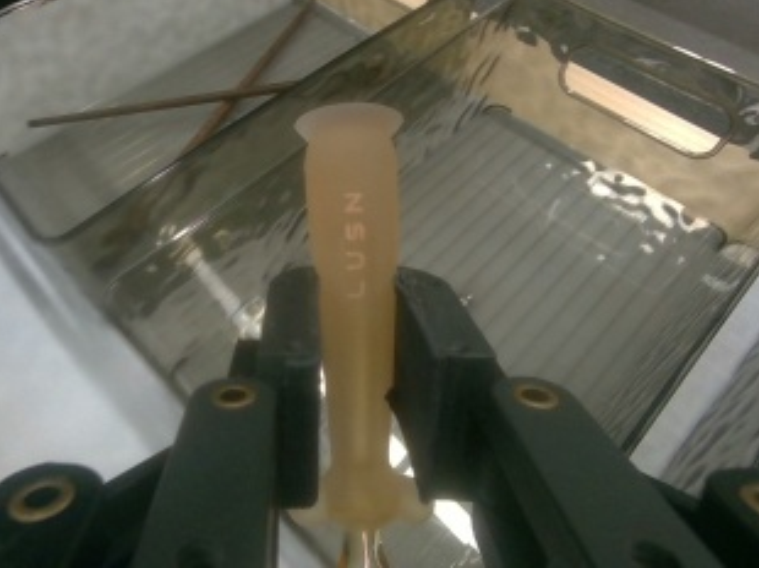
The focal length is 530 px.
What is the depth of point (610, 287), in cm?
25.9
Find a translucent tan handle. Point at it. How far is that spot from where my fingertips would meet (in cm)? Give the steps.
Where the fingertips would meet: pixel (349, 305), depth ≈ 11.2 cm
Translucent tan handle: pixel (346, 130), depth ≈ 8.0 cm
Forward = object depth - fingertip depth = 8.0 - 11.2 = -3.2 cm
Right of the fingertips ≈ -0.3 cm
Down from the fingertips ≈ -2.8 cm
Distance = √(forward² + right² + down²) = √((-3.2)² + (-0.3)² + (-2.8)²) = 4.3 cm
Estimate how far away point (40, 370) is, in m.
0.250
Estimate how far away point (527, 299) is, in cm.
25.8
